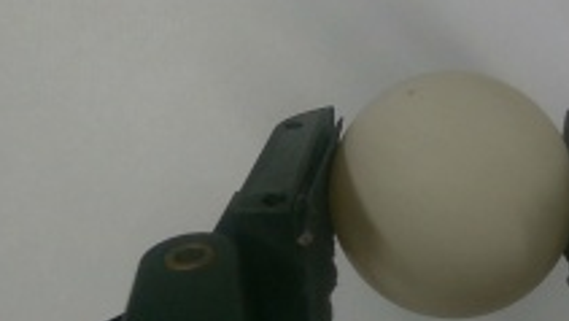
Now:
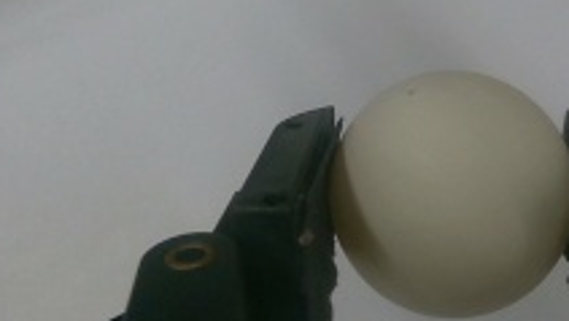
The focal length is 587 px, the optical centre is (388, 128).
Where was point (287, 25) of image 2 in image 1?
out of view
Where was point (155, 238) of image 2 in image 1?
out of view
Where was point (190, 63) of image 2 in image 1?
out of view
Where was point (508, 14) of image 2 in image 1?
out of view
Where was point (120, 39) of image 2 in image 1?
out of view
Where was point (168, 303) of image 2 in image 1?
on the gripper
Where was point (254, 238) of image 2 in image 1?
on the gripper
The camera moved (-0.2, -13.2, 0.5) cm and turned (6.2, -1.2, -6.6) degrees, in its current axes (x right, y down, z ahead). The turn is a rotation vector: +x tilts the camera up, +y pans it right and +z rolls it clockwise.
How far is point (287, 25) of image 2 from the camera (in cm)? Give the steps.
Same point in image 1: out of view, so can't triangulate
Depth by eye ~ 29.6 cm
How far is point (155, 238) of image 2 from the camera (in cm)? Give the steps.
Same point in image 1: out of view, so can't triangulate
Depth by eye ~ 25.1 cm
